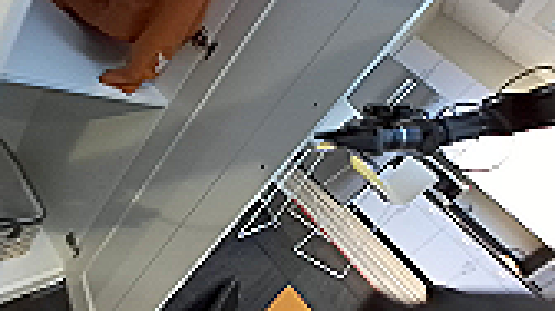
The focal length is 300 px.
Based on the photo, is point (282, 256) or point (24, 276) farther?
point (282, 256)

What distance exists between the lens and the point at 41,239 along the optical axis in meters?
1.063

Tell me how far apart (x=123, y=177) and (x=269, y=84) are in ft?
1.757

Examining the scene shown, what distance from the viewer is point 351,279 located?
2304 millimetres

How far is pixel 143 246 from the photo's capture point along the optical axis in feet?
2.933

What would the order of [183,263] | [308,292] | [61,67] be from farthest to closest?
1. [308,292]
2. [183,263]
3. [61,67]

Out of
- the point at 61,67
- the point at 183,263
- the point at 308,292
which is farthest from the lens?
the point at 308,292

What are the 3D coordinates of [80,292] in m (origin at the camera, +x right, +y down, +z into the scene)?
(-0.668, 0.448, 1.021)

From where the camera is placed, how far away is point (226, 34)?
71.8cm

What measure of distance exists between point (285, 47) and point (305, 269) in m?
1.706

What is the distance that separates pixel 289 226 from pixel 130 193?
64.23 inches

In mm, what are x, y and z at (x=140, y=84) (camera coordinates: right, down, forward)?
(-309, -184, 686)

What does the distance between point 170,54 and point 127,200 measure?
47.0 cm

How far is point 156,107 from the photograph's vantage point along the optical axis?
2.679 ft

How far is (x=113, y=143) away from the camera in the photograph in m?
0.891

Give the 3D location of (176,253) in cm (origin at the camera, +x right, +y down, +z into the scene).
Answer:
(-27.8, 25.7, 85.0)

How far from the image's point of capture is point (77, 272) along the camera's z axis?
101.9 cm

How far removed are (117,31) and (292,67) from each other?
0.394 meters

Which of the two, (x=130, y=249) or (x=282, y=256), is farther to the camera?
(x=282, y=256)

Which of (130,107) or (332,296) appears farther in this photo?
(332,296)

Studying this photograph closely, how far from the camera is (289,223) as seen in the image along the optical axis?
7.890 feet

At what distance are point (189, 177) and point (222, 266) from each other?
967mm

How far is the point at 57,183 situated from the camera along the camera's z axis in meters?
1.007
